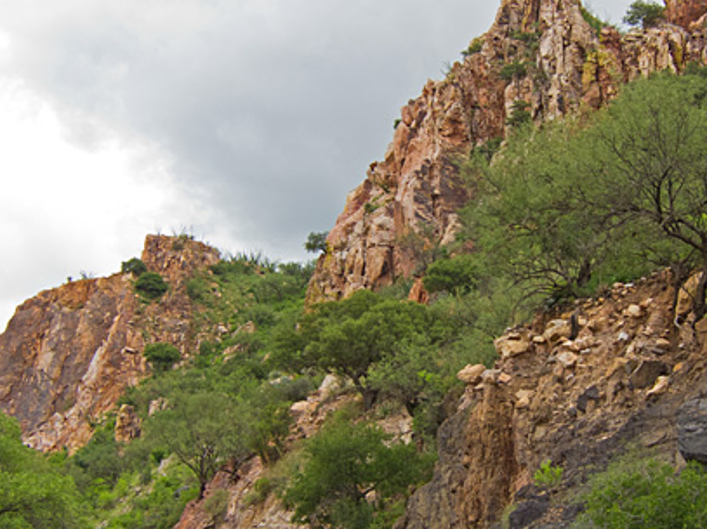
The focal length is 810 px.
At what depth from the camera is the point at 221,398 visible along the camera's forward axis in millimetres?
50395

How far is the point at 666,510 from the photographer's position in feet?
29.6

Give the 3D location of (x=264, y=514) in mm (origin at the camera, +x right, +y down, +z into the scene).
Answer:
(-3714, 10727, 35228)

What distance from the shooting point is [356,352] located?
3880 centimetres

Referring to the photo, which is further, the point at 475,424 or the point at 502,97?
the point at 502,97

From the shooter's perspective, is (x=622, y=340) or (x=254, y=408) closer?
(x=622, y=340)

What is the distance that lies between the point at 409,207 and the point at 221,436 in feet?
101

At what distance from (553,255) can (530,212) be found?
143cm

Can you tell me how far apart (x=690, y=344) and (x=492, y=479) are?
5.68m

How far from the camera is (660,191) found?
19.6 meters

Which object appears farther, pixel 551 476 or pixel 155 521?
pixel 155 521

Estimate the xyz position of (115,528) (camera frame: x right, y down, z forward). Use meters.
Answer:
(-15.39, 17.32, 55.01)

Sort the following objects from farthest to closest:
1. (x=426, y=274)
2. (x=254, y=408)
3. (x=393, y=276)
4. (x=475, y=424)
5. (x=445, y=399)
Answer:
(x=393, y=276) > (x=426, y=274) > (x=254, y=408) > (x=445, y=399) > (x=475, y=424)

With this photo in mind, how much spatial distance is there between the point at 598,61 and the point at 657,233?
1974 inches

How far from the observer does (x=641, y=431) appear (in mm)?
15153

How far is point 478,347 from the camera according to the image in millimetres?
29196

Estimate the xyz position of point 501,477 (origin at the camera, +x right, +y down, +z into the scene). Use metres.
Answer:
(3.54, 5.11, 19.03)

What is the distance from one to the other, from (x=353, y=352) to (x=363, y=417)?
437 cm

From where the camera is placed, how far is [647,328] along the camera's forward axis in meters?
18.4

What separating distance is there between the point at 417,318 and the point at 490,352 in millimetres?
13231

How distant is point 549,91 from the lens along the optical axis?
2629 inches

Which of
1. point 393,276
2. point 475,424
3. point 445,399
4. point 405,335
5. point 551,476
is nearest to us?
point 551,476

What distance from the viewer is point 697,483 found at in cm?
916
